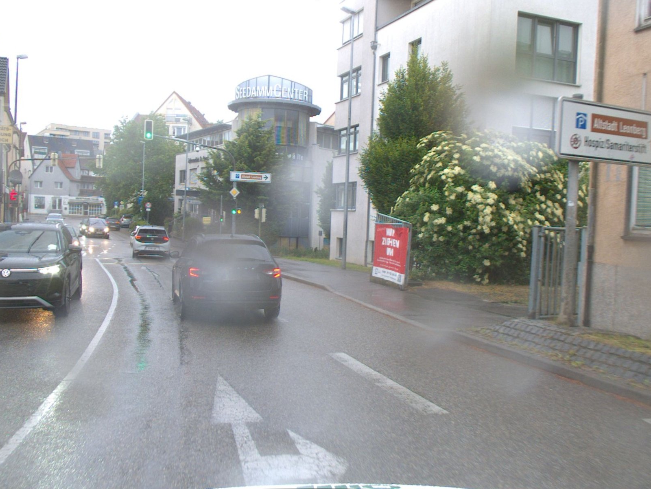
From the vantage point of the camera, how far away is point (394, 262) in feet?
61.8

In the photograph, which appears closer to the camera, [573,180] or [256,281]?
[256,281]

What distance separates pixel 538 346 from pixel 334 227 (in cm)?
2918

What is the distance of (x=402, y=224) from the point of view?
21.6 m

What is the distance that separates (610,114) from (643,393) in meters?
4.04

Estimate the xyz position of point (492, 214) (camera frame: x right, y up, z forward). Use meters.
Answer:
(4.86, 0.82, 19.23)

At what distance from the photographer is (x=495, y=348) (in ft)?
29.4

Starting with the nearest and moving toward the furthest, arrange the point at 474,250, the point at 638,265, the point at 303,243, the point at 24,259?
the point at 638,265 < the point at 24,259 < the point at 474,250 < the point at 303,243

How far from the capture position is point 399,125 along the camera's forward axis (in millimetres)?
24149

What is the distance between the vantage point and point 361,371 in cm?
773

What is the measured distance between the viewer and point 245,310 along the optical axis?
10643 mm

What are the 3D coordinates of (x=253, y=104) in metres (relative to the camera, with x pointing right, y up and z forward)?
(-6.65, 12.34, 60.50)

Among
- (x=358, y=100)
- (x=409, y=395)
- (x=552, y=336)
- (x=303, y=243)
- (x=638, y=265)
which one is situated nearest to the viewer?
(x=409, y=395)

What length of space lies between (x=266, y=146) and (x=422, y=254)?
36540 mm

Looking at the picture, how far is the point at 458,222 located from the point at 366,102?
14.8 metres

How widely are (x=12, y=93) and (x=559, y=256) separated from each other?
114 ft

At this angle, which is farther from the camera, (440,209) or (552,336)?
(440,209)

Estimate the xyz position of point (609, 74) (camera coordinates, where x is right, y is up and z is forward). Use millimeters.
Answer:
(4782, 2723, 11130)

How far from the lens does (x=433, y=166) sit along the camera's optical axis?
866 inches

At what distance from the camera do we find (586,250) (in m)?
11.5

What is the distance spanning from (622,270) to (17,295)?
10328mm

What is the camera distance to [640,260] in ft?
34.0

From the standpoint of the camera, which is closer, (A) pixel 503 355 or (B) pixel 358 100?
(A) pixel 503 355
